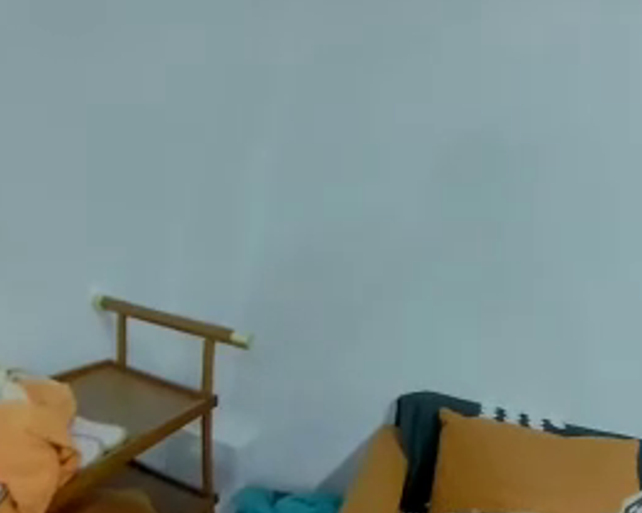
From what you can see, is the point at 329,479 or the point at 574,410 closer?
the point at 574,410

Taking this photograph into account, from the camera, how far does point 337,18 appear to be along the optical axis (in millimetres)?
1022

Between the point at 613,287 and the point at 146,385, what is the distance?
1103mm

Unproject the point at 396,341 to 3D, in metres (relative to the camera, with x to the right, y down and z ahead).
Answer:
(0.188, 0.220, 0.952)

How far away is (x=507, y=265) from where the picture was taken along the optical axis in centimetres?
85.9

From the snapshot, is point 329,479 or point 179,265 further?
point 179,265

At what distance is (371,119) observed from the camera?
983mm

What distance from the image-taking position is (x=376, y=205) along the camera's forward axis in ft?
3.20

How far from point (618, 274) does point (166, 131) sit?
1324 mm

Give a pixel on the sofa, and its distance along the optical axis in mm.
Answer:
[529, 462], 644 mm

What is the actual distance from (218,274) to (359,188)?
0.46 metres

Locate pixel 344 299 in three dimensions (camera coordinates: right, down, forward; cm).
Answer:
(5.8, 11.2, 99.9)

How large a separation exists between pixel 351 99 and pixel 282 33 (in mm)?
300

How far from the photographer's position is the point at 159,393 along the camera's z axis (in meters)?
0.71

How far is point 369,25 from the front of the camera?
3.259ft

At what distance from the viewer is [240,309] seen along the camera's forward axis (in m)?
1.09

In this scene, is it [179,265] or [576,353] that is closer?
[576,353]

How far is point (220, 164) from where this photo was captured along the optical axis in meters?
1.11
